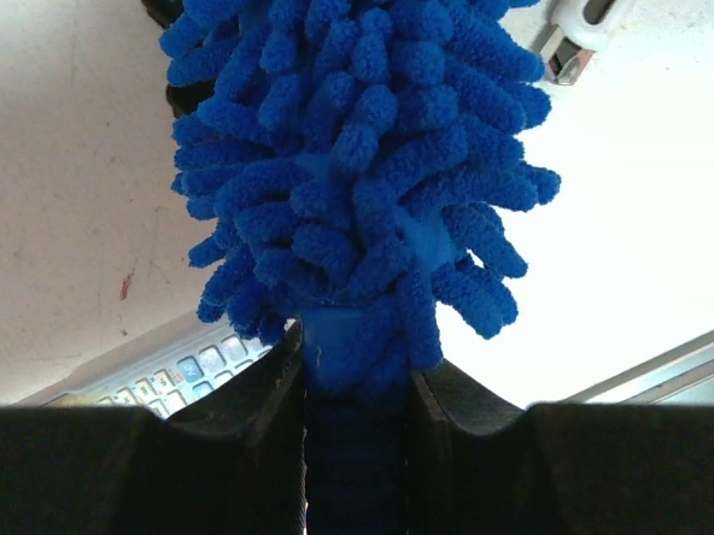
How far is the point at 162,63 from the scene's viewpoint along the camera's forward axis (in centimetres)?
19.3

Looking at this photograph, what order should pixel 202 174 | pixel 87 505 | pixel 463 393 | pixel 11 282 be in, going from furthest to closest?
pixel 11 282
pixel 202 174
pixel 463 393
pixel 87 505

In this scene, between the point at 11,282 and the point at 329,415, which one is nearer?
the point at 329,415

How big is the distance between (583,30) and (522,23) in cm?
2.5

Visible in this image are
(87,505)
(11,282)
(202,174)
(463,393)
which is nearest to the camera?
(87,505)

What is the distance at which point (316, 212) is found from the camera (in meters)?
0.10

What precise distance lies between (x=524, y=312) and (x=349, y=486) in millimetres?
155

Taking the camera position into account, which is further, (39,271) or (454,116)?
(39,271)

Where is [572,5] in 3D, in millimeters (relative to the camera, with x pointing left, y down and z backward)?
(-91, -112, -199)

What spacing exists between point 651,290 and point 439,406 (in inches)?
8.19

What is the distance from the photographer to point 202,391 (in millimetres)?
205

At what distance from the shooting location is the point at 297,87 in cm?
10.1

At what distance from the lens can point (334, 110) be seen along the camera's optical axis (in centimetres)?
9.8

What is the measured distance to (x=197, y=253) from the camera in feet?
0.43

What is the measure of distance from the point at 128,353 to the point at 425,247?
164 mm

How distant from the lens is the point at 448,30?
3.76 inches

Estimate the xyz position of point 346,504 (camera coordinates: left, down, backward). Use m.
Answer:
(0.002, 0.052, -0.104)

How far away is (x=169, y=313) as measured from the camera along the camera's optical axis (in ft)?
0.70

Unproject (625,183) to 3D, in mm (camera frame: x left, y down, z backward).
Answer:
(-129, -40, -225)

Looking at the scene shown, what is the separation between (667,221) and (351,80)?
206 mm

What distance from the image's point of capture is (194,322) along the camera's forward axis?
0.21 metres

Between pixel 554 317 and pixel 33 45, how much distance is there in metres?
0.26

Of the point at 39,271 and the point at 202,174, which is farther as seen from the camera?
the point at 39,271
